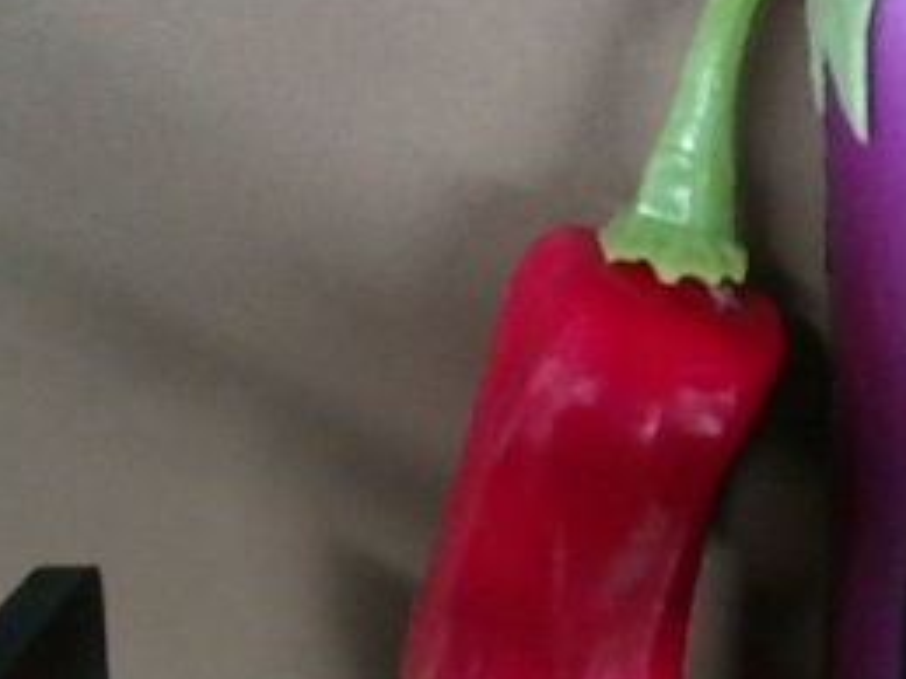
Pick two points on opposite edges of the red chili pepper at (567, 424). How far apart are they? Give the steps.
Physical span ~ 2.9 cm
Edges: (475, 407), (732, 456)
Apparent span = sqrt((732 - 475)**2 + (456 - 407)**2) = 262 px
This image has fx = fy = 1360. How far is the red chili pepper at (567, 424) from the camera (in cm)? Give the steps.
Depth = focal length * physical span / apparent span = 1360 * 2.9 / 262 = 15.1 cm
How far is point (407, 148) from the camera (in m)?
0.18
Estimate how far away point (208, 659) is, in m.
0.19
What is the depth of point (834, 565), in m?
0.17
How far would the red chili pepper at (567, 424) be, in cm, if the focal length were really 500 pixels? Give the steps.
Depth = focal length * physical span / apparent span = 500 * 2.9 / 262 = 5.5 cm
